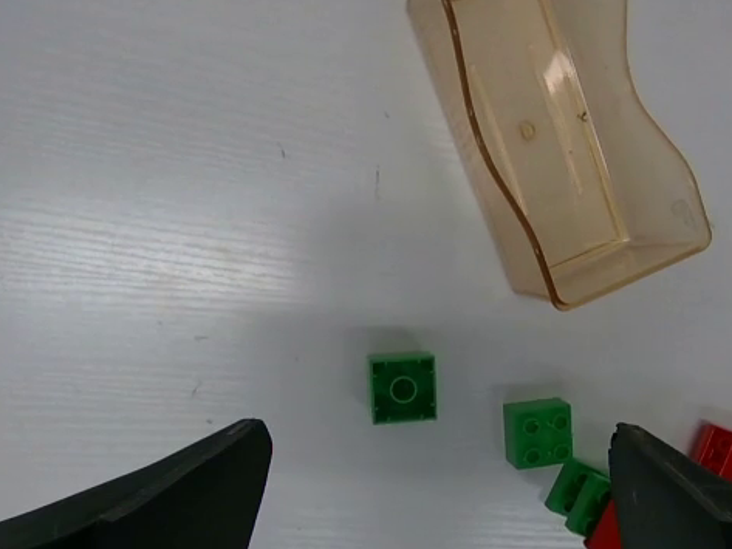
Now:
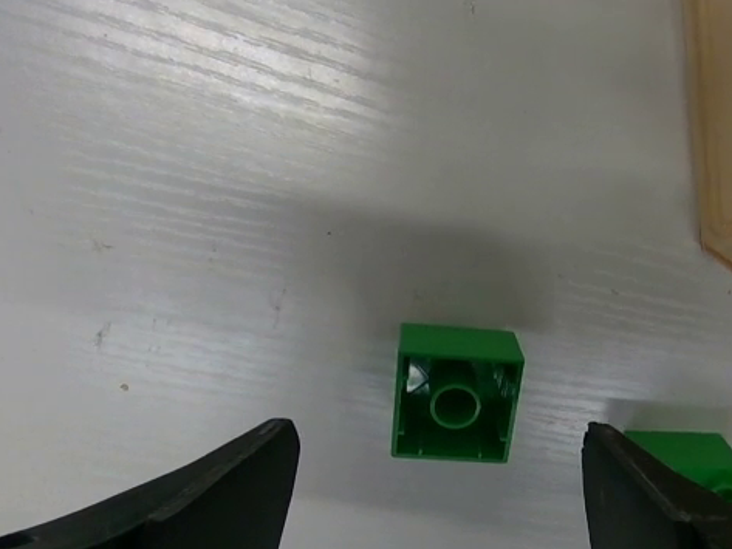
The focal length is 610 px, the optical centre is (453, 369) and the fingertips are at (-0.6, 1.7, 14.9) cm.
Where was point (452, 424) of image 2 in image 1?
[403, 400]
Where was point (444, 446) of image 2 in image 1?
[401, 413]
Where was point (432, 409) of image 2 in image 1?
[391, 392]
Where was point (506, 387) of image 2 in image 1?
[428, 373]
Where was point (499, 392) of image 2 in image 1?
[425, 376]
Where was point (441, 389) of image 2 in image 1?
[394, 380]
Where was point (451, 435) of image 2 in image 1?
[403, 407]
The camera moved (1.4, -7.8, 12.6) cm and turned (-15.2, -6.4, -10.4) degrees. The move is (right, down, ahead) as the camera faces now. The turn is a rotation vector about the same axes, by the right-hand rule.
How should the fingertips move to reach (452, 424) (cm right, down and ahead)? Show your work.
Match in image 1: (403, 400)
Lens distortion: small
With the camera's turn undone = (403, 400) rotated by (15.2, 6.4, 10.4) degrees = (481, 233)
Disparity in y = 233 - 424 = -191 px
Pixels from centre = 233 - 369 = -136 px
Depth = (focal length × move down - pixels from centre × move ahead) / disparity = (610 × (-7.8) - (-136) × 12.6) / (-191) = (-4758 - (-1713.6)) / (-191) = -3044.4 / (-191) = 15.9 cm
Right of the camera = (x - centre x) × depth / focal length = (452 - 453) × 15.9 / 610 = 0.0 cm
Down from the camera = (y - centre y) × depth / focal length = (424 - 369) × 15.9 / 610 = 1.4 cm
Offset = (right, down, depth) - fingertips = (0.0, 1.4, 15.9) - (-0.6, 1.7, 14.9) = (0.6, -0.3, 1.0) cm
Between the fingers? maybe
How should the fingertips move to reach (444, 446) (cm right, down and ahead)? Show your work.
Match in image 1: (401, 413)
Lens distortion: small
With the camera's turn undone = (401, 413) rotated by (15.2, 6.4, 10.4) degrees = (477, 246)
Disparity in y = 246 - 446 = -200 px
Pixels from centre = 246 - 369 = -123 px
Depth = (focal length × move down - pixels from centre × move ahead) / disparity = (610 × (-7.8) - (-123) × 12.6) / (-200) = (-4758 - (-1549.8)) / (-200) = -3208.2 / (-200) = 16.0 cm
Right of the camera = (x - centre x) × depth / focal length = (444 - 453) × 16.0 / 610 = -0.2 cm
Down from the camera = (y - centre y) × depth / focal length = (446 - 369) × 16.0 / 610 = 2.0 cm
Offset = (right, down, depth) - fingertips = (-0.2, 2.0, 16.0) - (-0.6, 1.7, 14.9) = (0.4, 0.3, 1.1) cm
Between the fingers? maybe
